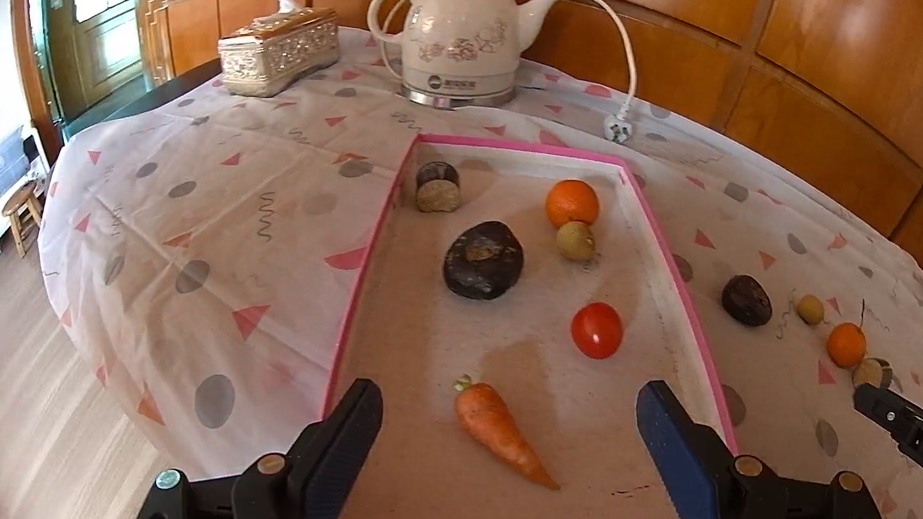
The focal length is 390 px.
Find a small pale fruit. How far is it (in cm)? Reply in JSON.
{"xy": [575, 239], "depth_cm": 25.5}
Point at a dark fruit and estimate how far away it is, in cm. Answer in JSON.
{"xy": [483, 260], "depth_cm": 22.0}
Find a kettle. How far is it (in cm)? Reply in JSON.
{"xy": [461, 33], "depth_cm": 37.4}
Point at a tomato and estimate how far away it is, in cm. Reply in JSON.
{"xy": [596, 331], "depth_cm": 20.2}
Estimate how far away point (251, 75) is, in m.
0.411
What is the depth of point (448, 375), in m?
0.196
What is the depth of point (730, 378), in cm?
22.3
